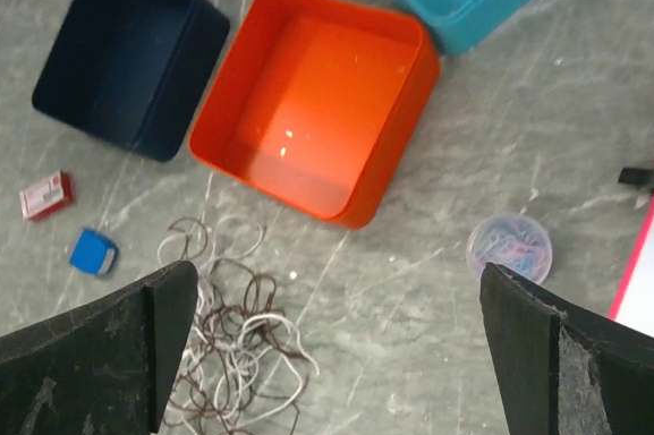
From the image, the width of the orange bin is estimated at 20 cm.
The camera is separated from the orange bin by 49 cm.
